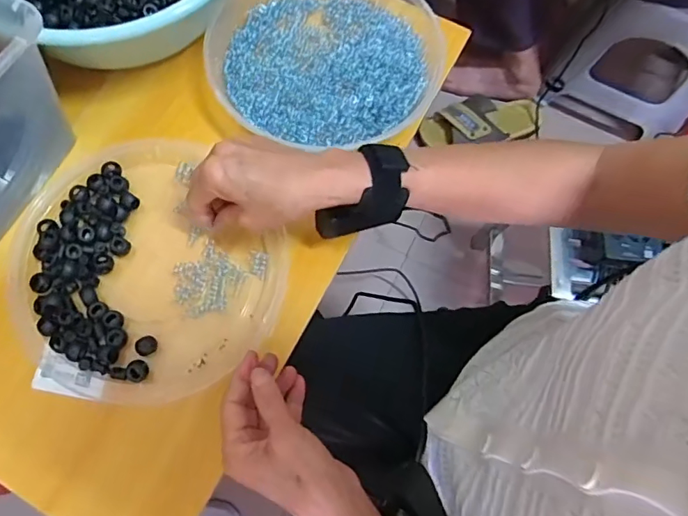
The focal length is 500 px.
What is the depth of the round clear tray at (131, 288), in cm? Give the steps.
Opposite edges: (9, 272), (288, 272)
True span ≈ 24.6 cm
Span in pixels = 288 - 9 = 279 px
Distance = focal length · true span / span in pixels = 500 · 24.6 / 279 = 44.1 cm
